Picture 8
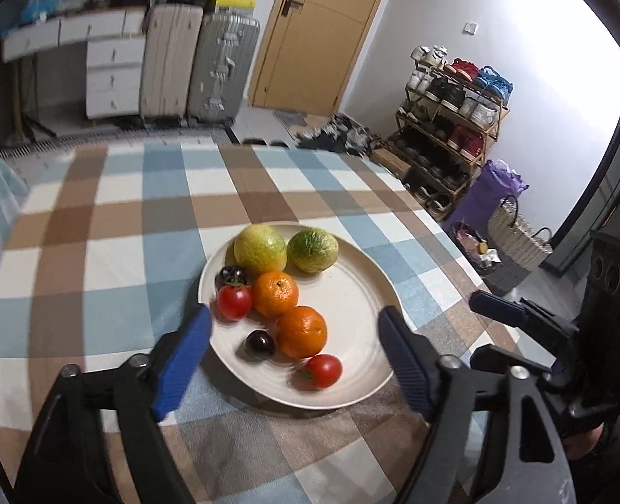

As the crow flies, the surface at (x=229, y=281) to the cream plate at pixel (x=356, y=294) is 14.3 centimetres.
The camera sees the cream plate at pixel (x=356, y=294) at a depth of 28.9 centimetres.
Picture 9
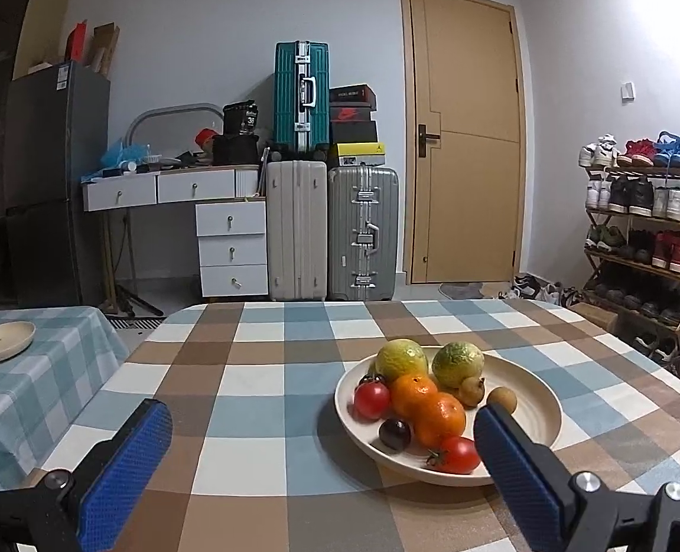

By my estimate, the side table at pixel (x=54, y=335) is 61.7 centimetres from the camera.
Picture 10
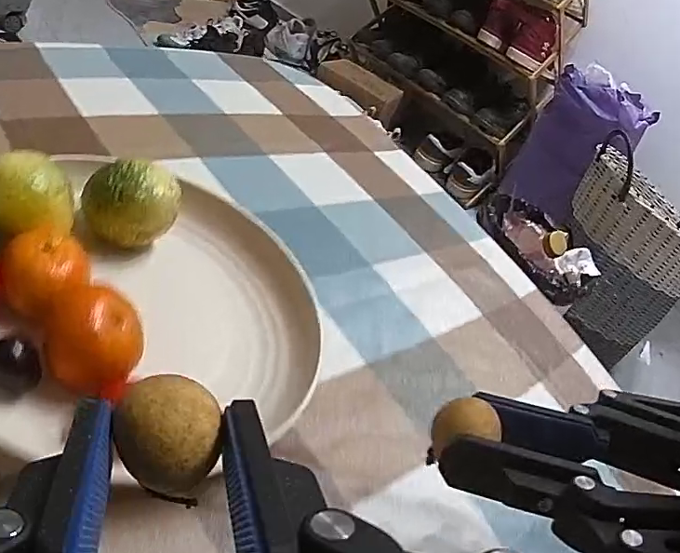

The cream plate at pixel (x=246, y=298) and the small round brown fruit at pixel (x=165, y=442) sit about 19.6 centimetres from each other.
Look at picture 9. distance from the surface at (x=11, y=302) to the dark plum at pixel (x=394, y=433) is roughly 249.0 centimetres
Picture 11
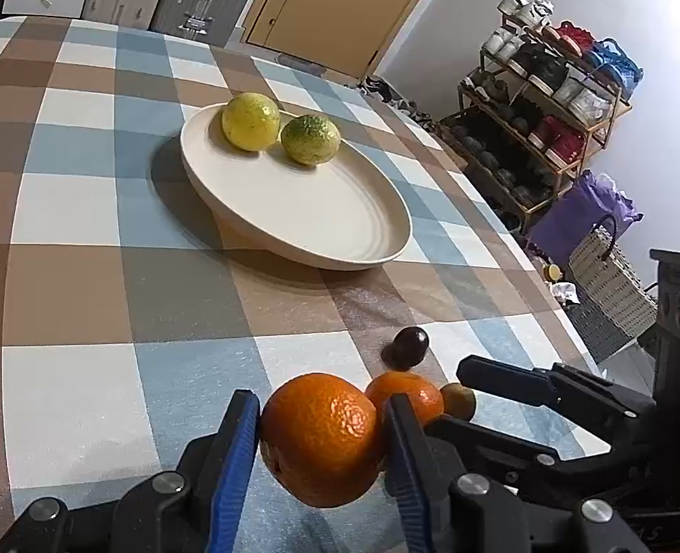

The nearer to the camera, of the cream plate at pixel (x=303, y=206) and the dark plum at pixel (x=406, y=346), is the dark plum.
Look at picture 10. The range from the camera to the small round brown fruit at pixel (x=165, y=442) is 11.0 centimetres.
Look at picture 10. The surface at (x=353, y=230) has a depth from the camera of 41.9 centimetres.
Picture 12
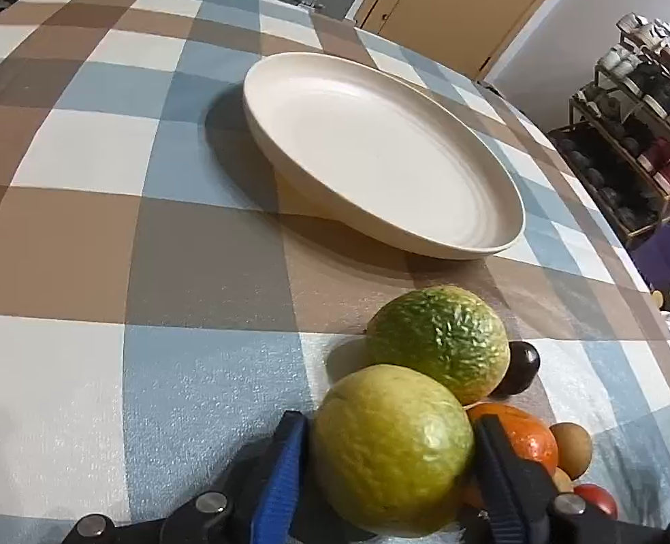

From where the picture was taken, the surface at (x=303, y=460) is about 11.3 centimetres away.
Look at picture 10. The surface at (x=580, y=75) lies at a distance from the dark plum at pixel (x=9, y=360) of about 158.7 centimetres.
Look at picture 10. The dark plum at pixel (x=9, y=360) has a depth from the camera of 18.9 centimetres.
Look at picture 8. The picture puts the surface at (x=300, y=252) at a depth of 26.3 centimetres.
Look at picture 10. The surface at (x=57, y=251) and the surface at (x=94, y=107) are 22.3 centimetres apart.
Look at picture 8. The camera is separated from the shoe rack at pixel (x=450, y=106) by 123.3 centimetres.
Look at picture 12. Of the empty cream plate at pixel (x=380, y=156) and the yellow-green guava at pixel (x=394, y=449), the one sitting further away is the empty cream plate.
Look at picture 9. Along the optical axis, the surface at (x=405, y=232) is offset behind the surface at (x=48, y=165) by 98.3 centimetres.
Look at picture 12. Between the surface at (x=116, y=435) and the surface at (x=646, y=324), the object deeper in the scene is the surface at (x=646, y=324).
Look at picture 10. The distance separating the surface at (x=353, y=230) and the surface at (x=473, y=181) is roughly 134.6 centimetres.
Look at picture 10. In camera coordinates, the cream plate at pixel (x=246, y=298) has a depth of 30.5 centimetres.
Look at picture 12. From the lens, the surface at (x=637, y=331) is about 30.5 centimetres away.
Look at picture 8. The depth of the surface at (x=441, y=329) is 29.8 centimetres.
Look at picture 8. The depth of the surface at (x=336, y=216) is 38.8 centimetres.
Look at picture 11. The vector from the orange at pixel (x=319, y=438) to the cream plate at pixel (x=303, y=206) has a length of 24.9 centimetres.
